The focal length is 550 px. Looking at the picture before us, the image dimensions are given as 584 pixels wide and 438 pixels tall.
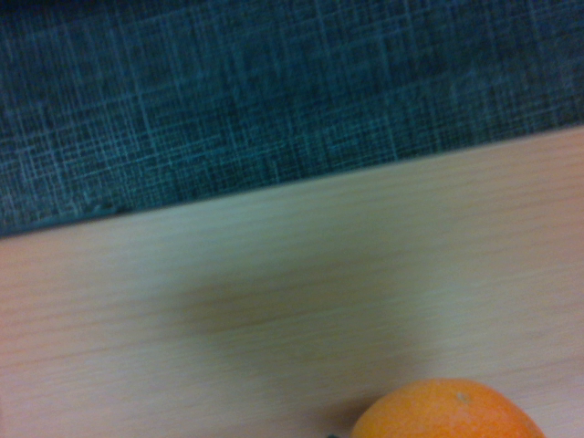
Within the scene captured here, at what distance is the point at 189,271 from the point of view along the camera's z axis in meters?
0.141

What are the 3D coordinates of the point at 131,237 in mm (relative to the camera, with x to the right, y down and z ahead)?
(-40, 6, 139)

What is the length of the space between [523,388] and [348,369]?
1.85 inches

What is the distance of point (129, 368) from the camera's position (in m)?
0.143

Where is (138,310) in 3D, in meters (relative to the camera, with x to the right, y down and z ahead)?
(-0.039, 0.025, 0.141)

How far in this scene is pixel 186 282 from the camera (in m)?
0.141

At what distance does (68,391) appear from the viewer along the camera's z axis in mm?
143

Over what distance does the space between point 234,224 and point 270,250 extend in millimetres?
11

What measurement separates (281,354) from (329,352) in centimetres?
1.3

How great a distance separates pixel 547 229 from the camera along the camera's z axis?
14.3 cm

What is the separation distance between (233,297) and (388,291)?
1.58 inches

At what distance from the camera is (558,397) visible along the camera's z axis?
5.87 inches

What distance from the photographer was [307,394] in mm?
145

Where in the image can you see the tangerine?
(447,411)

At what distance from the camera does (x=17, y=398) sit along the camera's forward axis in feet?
0.467
